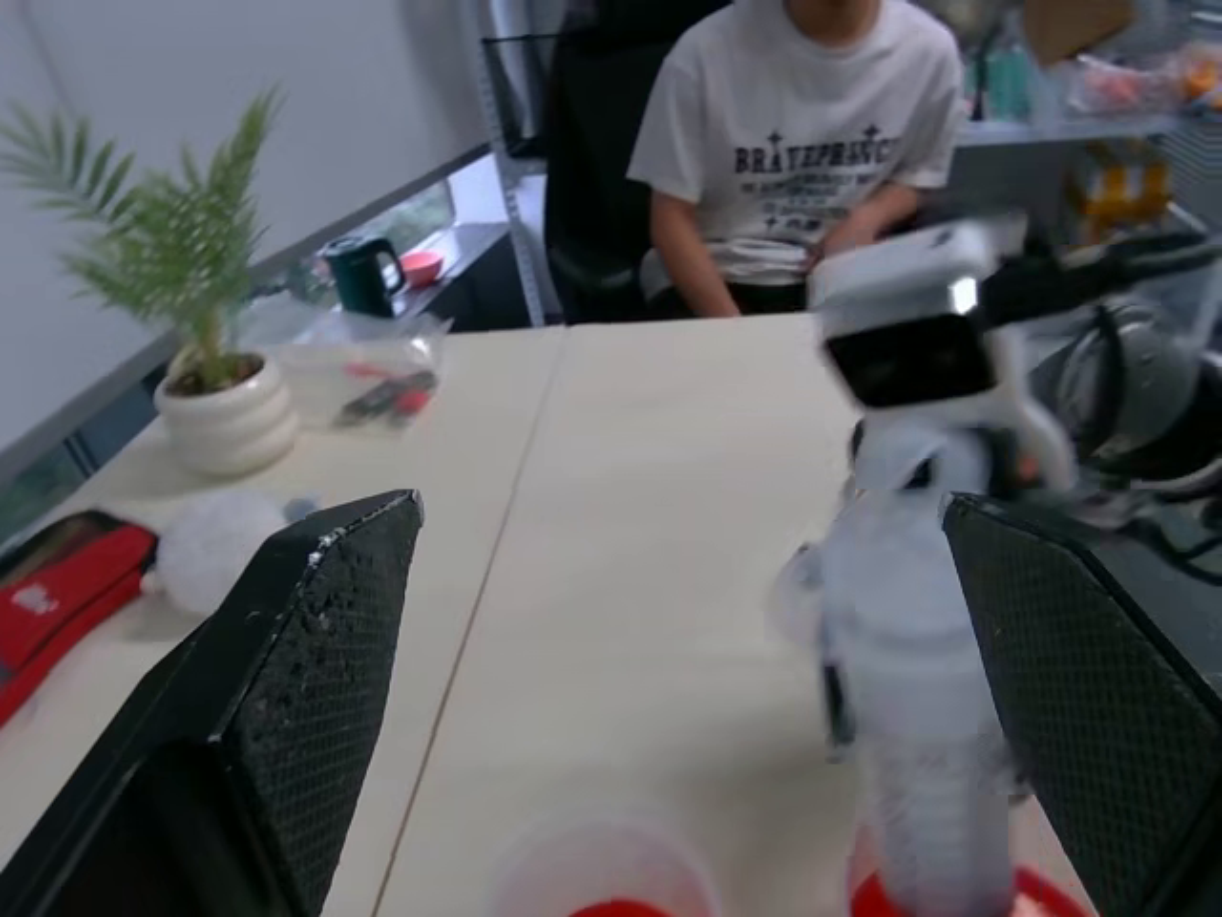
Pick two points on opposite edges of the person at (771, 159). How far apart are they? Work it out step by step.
Real span ≈ 52.8 cm
Opposite edges: (631, 159), (951, 159)
Apparent span = 951 - 631 = 320 px
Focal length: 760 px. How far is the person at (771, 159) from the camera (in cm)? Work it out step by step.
Depth = focal length × real span / apparent span = 760 × 52.8 / 320 = 125.4 cm
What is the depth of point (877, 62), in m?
1.083
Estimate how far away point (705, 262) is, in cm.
117.4
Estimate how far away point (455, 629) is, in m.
0.448
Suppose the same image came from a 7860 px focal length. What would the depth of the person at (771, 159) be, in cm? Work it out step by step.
Depth = focal length × real span / apparent span = 7860 × 52.8 / 320 = 1296.9 cm
